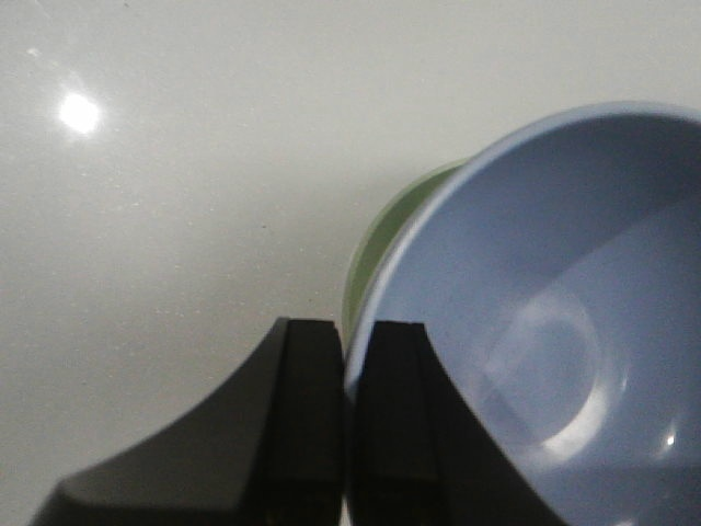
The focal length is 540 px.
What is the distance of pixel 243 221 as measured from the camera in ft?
0.894

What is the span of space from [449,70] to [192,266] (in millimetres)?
168

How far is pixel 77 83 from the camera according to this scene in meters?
0.278

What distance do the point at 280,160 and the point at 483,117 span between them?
4.26 inches

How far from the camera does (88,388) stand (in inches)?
10.28

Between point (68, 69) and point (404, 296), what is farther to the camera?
point (68, 69)

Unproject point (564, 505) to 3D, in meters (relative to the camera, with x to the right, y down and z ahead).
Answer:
(0.062, 0.077, 0.157)

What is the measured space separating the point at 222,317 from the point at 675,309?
0.632ft

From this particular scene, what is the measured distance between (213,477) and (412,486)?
0.087 ft

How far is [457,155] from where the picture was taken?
0.280m

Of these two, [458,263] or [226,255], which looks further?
[226,255]

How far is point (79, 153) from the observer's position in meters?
0.273

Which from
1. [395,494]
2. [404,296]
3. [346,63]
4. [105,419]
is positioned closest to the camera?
[395,494]

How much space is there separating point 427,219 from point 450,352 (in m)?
0.051

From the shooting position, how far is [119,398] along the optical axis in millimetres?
261

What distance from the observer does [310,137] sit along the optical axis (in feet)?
0.913

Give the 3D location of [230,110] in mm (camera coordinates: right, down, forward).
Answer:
(-63, -66, 279)

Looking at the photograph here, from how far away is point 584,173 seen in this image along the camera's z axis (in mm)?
140

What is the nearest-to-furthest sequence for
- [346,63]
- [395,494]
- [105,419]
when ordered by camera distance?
[395,494] → [105,419] → [346,63]

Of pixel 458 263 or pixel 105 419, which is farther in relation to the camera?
pixel 105 419

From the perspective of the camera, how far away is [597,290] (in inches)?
6.40

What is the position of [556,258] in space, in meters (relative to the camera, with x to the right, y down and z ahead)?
(0.060, 0.006, 0.159)

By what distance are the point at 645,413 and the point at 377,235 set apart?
0.106 metres
